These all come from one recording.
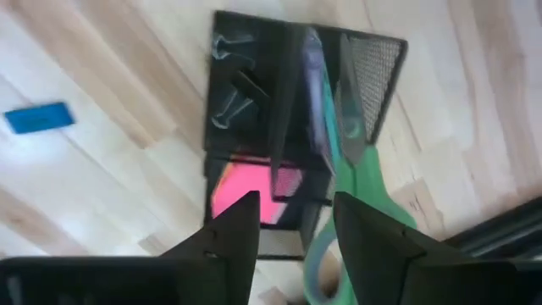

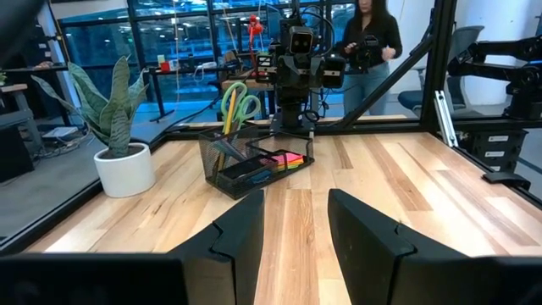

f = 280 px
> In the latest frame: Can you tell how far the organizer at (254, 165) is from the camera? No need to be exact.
0.52m, roughly.
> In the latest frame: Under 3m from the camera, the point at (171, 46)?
no
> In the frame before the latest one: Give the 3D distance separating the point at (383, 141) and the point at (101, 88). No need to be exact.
Estimated: 0.26m.
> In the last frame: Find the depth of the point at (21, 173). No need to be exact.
2.70m or so.
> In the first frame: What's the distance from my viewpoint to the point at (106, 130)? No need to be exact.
Estimated at 0.25m.
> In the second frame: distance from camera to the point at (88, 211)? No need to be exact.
Maybe 0.46m.
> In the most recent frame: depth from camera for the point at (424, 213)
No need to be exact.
Roughly 0.40m.
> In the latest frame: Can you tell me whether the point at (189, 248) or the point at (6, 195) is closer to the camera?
The point at (189, 248) is nearer.
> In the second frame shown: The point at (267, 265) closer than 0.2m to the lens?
no
